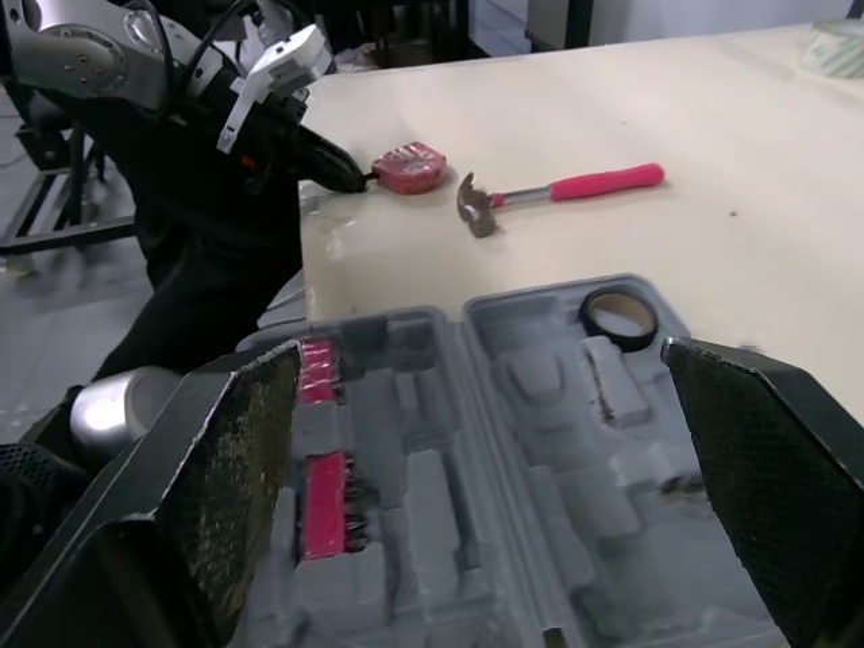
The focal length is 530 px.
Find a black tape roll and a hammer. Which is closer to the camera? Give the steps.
Black tape roll: pixel (618, 303), depth ≈ 30.8 cm
Hammer: pixel (475, 203), depth ≈ 41.2 cm
Comparison: 30.8 < 41.2
Closer: black tape roll
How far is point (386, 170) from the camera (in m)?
0.447
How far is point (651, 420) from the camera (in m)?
0.254
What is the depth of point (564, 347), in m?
0.294
